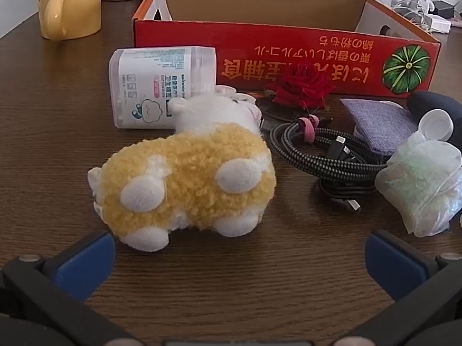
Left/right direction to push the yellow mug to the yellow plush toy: right.
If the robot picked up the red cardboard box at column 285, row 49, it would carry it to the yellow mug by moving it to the left in the frame.
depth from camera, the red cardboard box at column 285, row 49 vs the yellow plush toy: farther
